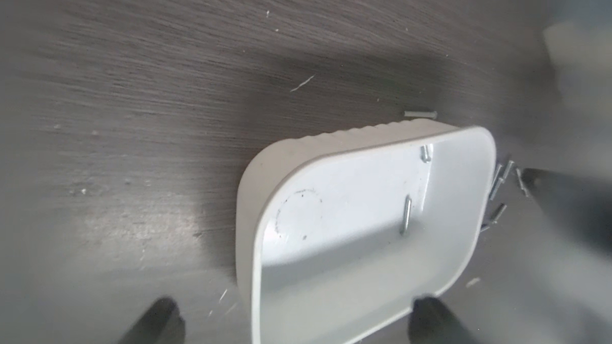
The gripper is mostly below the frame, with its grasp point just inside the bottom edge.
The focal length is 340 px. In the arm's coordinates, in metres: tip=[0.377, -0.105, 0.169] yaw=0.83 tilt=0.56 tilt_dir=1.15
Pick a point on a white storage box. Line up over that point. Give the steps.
White storage box: at (333, 273)
Spot straight below the gripper: (164, 153)
Offset right in the image ≈ 0.137 m
Offset up in the image ≈ -0.136 m
Image right, in the arm's axes = (cos(yaw), sin(yaw)) = (cos(0.83), sin(0.83)) = (0.675, 0.738)
Image up, in the arm's axes = (-sin(yaw), cos(yaw)) = (-0.738, 0.675)
Move = offset right * image right + offset up * image up = 0.137 * (0.675, 0.738) + (-0.136) * (-0.738, 0.675) = (0.193, 0.009) m
Target = tip + move = (0.377, -0.105) + (0.193, 0.009) = (0.570, -0.096) m
Length of the move = sqrt(0.193^2 + 0.009^2) = 0.193 m
Already lined up (within 0.02 m)? 0.193 >= 0.02, so no
